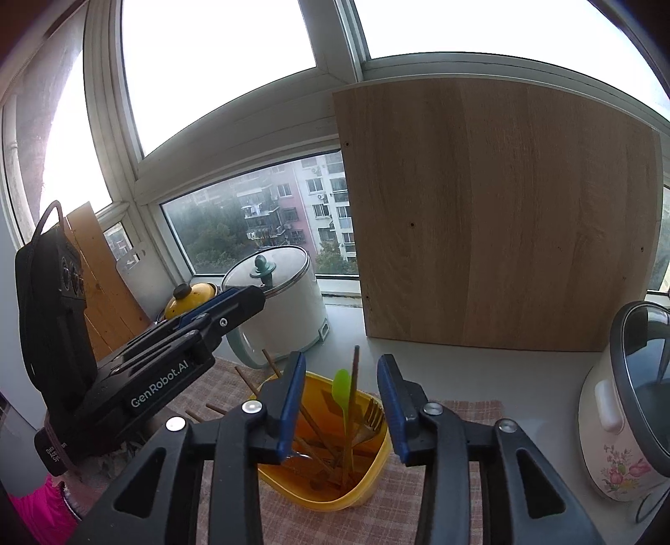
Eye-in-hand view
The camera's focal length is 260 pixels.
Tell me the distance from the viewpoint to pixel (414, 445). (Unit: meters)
0.068 meters
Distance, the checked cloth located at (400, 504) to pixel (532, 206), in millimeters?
415 millimeters
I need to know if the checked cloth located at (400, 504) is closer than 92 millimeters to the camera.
no
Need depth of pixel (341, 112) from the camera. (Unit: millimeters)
297 millimeters
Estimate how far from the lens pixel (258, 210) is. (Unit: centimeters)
57.6 centimeters
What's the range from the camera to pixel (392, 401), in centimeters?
8.7 centimeters
